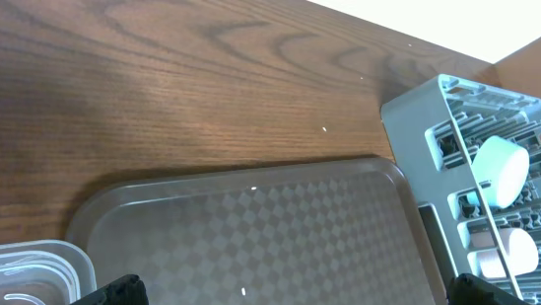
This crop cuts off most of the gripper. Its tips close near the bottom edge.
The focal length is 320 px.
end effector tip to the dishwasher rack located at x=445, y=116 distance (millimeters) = 416
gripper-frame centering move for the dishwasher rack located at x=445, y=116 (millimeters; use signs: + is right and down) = [205, 45]
